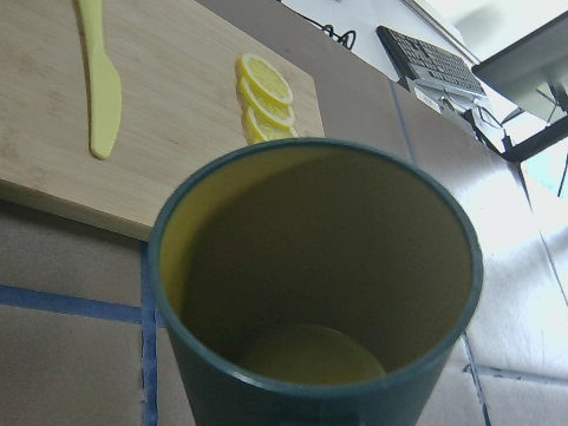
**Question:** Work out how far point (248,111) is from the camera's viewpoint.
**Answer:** 44.5 centimetres.

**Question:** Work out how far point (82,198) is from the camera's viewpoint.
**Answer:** 30.0 centimetres.

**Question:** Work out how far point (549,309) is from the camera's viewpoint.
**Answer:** 83.7 centimetres.

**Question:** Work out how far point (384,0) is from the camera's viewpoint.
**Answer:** 127.2 centimetres.

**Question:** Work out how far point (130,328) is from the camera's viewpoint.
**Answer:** 30.3 centimetres.

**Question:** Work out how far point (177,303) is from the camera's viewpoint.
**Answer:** 16.0 centimetres.

